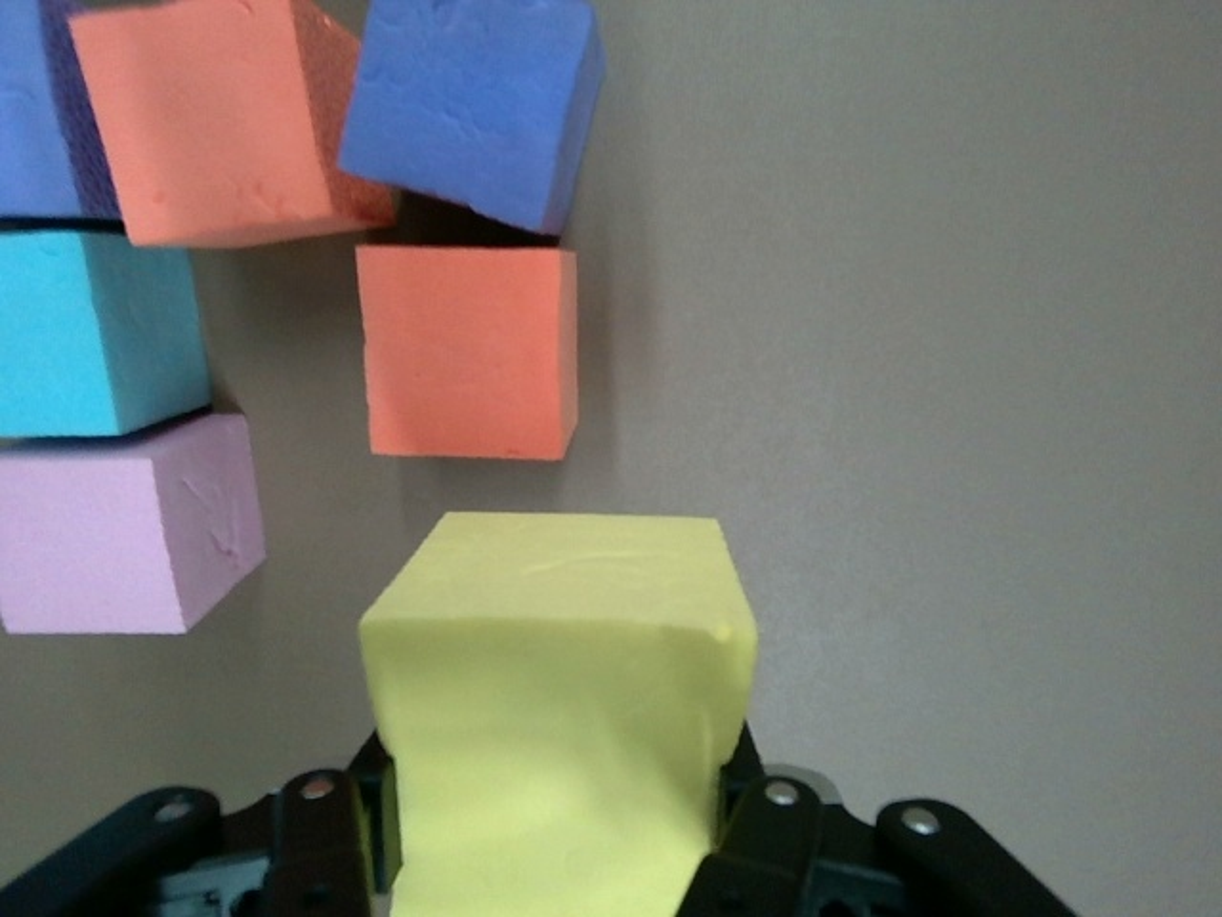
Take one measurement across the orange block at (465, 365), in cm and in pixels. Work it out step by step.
Physical size: about 6.0 cm
Edge pixels: (464, 455), (468, 249)
Size in pixels = sqrt((468 - 464)^2 + (455 - 249)^2) = 206 px
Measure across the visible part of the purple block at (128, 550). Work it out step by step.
Physical size: about 6.2 cm
Edge pixels: (112, 441), (140, 632)
Size in pixels = sqrt((140 - 112)^2 + (632 - 441)^2) = 193 px
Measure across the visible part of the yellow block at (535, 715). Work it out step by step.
Physical size: about 6.0 cm
Edge pixels: (377, 715), (743, 715)
Size in pixels = 743 - 377 = 366 px
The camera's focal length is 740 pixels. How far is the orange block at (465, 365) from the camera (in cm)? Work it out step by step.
Depth = focal length * physical size / size in pixels = 740 * 6.0 / 206 = 21.6 cm
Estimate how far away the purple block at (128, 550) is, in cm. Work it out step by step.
Depth = focal length * physical size / size in pixels = 740 * 6.2 / 193 = 23.8 cm
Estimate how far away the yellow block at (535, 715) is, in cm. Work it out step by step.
Depth = focal length * physical size / size in pixels = 740 * 6.0 / 366 = 12.1 cm
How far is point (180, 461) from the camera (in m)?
0.240
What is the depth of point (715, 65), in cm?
24.6
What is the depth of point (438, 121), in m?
0.199
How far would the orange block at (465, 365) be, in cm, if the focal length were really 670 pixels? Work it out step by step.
Depth = focal length * physical size / size in pixels = 670 * 6.0 / 206 = 19.5 cm
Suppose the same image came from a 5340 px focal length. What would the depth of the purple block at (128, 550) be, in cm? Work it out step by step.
Depth = focal length * physical size / size in pixels = 5340 * 6.2 / 193 = 171.5 cm
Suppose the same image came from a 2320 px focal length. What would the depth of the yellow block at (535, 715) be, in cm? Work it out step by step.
Depth = focal length * physical size / size in pixels = 2320 * 6.0 / 366 = 38.0 cm
